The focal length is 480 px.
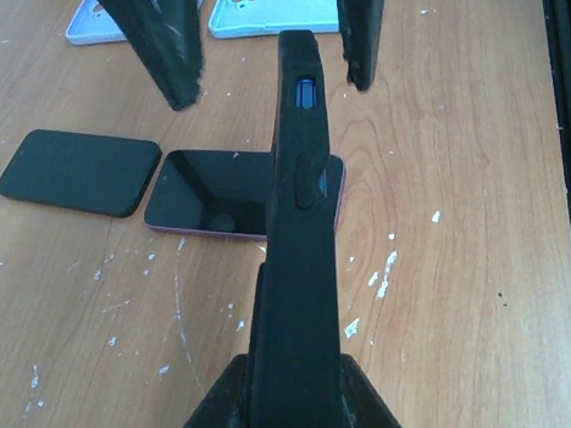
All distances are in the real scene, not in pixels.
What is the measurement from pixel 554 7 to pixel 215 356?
37.2cm

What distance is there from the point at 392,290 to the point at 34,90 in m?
0.420

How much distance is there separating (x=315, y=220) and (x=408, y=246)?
0.761ft

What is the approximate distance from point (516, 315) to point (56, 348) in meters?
0.301

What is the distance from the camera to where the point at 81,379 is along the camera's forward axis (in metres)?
0.316

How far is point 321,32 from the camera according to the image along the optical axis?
0.428 metres

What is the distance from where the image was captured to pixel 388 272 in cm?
30.2

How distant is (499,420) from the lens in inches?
9.73

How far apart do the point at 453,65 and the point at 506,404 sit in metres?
0.251

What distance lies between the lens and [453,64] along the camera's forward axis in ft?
1.228

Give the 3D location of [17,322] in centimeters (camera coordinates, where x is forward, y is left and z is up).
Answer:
(35.2, 19.9, -8.1)

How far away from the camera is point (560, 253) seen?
0.925ft

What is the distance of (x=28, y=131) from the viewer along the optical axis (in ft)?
1.512

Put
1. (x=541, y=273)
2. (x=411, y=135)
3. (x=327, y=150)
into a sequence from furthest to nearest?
(x=411, y=135) → (x=541, y=273) → (x=327, y=150)

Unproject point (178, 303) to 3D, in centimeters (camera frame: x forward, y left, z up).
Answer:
(32.7, 7.3, -6.1)

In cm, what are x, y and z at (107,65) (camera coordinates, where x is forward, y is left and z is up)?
(48.3, 18.1, 15.2)

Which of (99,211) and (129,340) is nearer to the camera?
(129,340)

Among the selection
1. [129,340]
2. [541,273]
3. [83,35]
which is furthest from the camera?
[83,35]

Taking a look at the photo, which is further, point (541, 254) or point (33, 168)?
point (33, 168)

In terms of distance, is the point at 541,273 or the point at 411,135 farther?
the point at 411,135

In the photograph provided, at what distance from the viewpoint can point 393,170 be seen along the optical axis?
0.339 metres

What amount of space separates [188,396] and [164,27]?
225 mm

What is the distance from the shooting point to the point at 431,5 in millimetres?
413
